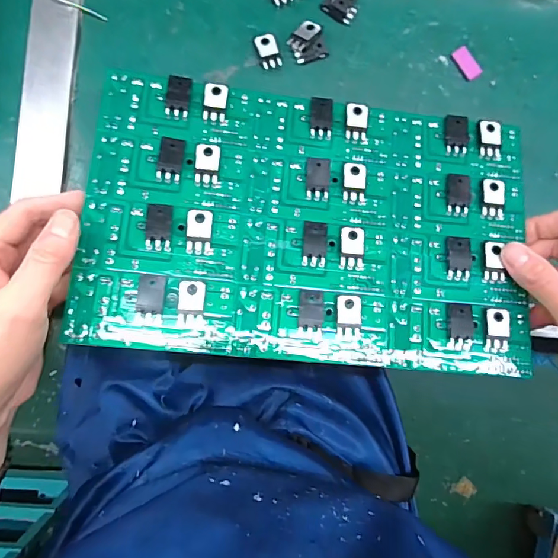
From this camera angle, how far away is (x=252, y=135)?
277mm

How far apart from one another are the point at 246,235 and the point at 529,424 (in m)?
1.191

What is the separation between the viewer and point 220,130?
0.900ft

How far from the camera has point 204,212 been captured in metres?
0.255

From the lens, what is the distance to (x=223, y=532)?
0.205 m

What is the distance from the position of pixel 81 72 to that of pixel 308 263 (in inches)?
8.29

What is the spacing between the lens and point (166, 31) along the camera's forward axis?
304 millimetres

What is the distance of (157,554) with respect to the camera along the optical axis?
0.654 feet

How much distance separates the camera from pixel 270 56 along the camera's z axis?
0.306m

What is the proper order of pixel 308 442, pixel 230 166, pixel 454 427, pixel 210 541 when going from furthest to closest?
pixel 454 427, pixel 308 442, pixel 230 166, pixel 210 541

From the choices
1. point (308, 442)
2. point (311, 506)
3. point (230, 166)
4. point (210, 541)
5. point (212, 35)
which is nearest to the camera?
point (210, 541)

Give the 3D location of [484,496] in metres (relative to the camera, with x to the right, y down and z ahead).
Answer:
(0.593, 0.627, 1.207)

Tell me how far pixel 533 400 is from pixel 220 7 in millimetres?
1213

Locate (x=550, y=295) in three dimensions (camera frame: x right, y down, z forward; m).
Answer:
(0.160, 0.010, 0.246)

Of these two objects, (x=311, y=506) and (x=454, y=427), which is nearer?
(x=311, y=506)

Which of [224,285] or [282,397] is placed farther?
[282,397]

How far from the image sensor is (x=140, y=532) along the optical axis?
215 mm

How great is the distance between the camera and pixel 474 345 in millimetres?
264

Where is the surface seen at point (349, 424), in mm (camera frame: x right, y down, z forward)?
(66, 136, 391)

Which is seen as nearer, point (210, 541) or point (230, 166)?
point (210, 541)

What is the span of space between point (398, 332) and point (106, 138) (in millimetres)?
220

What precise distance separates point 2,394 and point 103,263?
84 mm

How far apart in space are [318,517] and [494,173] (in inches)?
9.69
